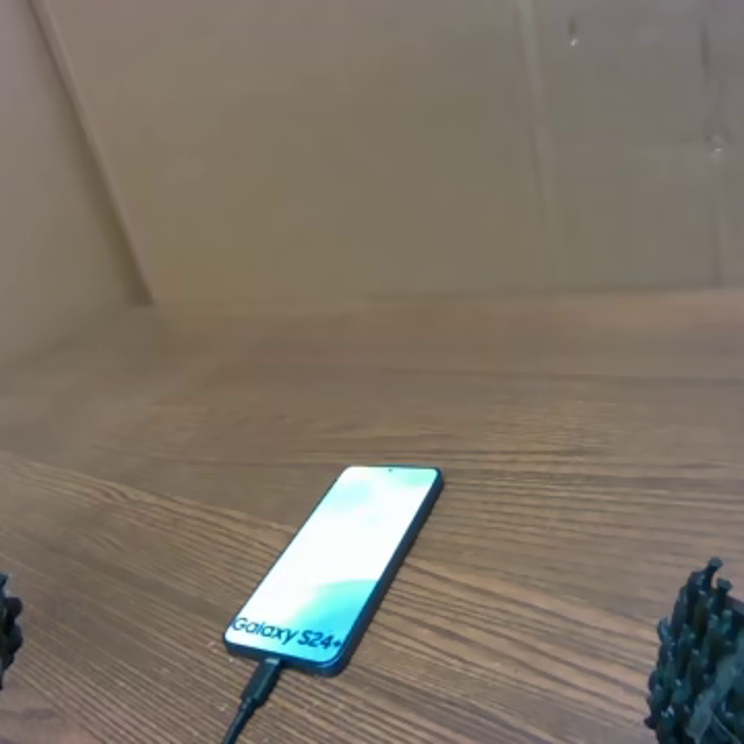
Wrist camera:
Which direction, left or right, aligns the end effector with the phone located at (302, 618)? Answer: Confirmed: left.
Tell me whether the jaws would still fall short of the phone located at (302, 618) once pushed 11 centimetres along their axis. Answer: yes
